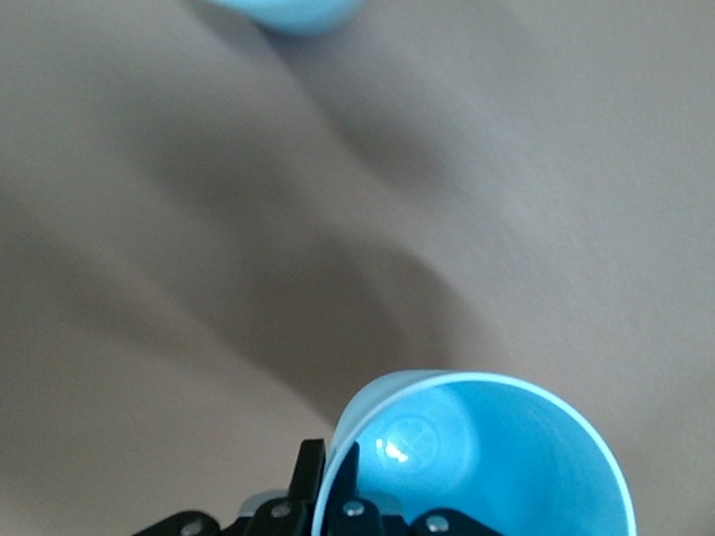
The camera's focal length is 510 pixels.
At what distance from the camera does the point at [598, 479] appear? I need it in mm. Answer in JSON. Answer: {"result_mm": 143}
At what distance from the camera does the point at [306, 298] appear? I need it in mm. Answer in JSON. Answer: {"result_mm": 217}
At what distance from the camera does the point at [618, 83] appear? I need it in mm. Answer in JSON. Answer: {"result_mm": 193}
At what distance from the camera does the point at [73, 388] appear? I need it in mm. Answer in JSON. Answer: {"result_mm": 231}
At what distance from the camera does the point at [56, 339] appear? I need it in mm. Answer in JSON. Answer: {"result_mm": 226}
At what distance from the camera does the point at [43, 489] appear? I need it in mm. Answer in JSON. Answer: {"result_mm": 243}
